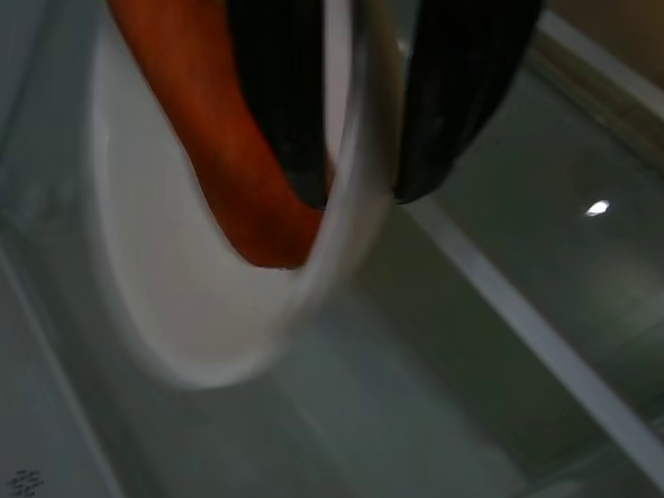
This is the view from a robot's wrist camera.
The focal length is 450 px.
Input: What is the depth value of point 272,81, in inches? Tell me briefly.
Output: 2.7 in.
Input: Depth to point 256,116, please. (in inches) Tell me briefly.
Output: Around 3.0 in.
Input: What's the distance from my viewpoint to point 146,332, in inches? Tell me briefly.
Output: Estimated at 7.1 in.
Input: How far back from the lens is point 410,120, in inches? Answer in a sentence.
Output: Its depth is about 2.9 in.
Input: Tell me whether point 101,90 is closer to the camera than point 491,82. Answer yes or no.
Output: no
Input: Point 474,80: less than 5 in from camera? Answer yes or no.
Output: yes
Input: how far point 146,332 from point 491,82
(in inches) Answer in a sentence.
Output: My estimate is 6.4 in.
